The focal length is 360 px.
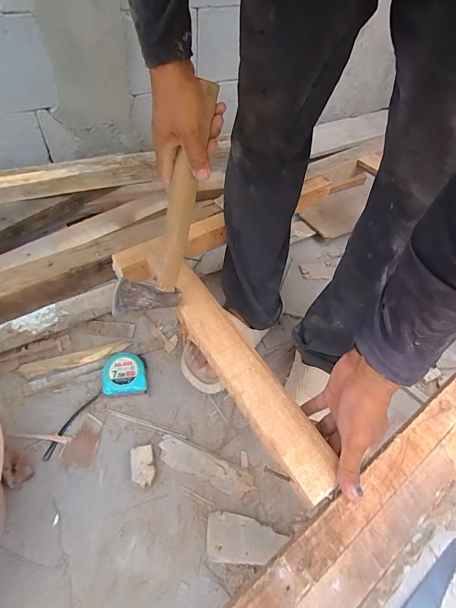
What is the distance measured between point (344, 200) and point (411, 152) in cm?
79.0

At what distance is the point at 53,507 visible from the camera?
604mm

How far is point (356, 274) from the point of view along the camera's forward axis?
55.7cm

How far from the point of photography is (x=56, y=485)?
2.034ft

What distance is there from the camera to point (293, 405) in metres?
0.473

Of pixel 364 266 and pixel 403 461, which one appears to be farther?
pixel 364 266

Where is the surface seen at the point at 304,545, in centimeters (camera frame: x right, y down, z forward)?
(7.5, 23.3, 38.6)

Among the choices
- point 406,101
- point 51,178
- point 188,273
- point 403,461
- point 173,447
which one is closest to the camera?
point 406,101

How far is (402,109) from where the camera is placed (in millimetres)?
389

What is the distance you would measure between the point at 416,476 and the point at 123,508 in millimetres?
432

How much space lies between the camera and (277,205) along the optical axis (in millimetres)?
587

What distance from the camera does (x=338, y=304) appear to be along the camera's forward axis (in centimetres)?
62.8

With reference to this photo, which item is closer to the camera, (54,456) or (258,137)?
(258,137)

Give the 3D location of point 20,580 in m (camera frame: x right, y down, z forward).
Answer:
(-0.284, 0.374, 0.553)

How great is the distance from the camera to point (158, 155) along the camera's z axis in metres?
0.424

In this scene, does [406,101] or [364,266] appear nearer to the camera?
[406,101]

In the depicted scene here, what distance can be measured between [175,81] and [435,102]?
26.9 cm

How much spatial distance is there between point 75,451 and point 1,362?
23.4 centimetres

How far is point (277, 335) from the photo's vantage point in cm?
80.4

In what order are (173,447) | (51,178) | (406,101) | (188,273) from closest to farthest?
(406,101), (188,273), (173,447), (51,178)

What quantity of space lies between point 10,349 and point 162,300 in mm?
393

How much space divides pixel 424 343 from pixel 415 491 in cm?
18.8

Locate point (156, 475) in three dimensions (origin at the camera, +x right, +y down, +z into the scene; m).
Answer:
(-0.116, 0.272, 0.628)
